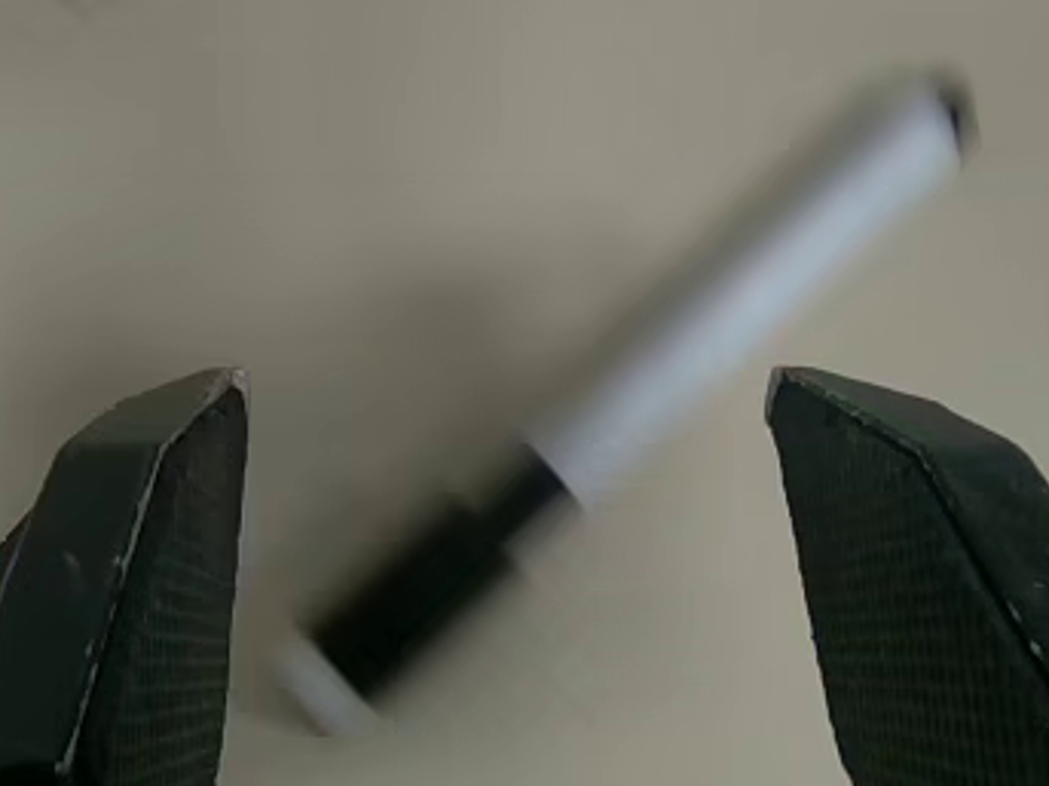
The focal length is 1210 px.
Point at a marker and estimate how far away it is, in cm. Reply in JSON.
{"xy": [857, 181], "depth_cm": 15.1}
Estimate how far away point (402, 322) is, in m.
0.154
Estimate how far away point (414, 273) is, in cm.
15.5
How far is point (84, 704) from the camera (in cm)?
6.1
